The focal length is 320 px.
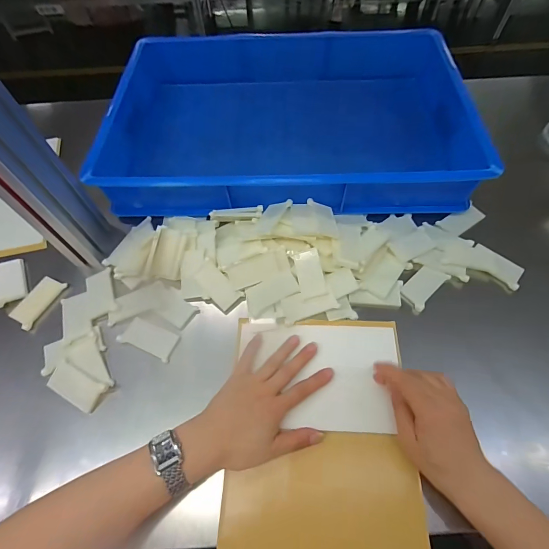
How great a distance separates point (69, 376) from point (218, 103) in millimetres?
573

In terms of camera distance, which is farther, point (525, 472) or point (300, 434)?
point (525, 472)

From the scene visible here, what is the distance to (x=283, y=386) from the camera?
375 millimetres

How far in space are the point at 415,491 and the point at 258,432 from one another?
0.565ft

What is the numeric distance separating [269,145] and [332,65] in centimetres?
22.6

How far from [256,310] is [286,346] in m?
0.067

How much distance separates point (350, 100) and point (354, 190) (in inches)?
11.09

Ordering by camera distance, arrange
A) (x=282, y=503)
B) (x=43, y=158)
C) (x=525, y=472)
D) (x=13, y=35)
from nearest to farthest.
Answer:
1. (x=282, y=503)
2. (x=43, y=158)
3. (x=525, y=472)
4. (x=13, y=35)

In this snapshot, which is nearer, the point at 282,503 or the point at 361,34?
the point at 282,503

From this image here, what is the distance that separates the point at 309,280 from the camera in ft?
1.419

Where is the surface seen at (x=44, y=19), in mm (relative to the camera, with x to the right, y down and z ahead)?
(-1372, -1521, 1896)

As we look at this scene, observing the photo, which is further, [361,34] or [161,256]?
[361,34]

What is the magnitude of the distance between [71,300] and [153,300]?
112 mm

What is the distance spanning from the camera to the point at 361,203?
49.4cm

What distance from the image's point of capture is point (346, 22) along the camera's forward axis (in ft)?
7.411

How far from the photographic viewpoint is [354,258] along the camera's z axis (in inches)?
17.23

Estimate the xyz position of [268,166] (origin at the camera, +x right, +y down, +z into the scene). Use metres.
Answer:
(-0.011, -0.204, 0.598)

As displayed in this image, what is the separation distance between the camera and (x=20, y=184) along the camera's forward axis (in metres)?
0.347

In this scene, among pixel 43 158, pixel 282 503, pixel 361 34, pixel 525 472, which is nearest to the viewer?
pixel 282 503

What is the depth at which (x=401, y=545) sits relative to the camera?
312mm

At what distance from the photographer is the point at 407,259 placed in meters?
0.462

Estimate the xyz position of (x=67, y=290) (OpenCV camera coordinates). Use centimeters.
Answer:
(-30.6, 2.4, 46.9)

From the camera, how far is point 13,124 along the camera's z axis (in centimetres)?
34.1
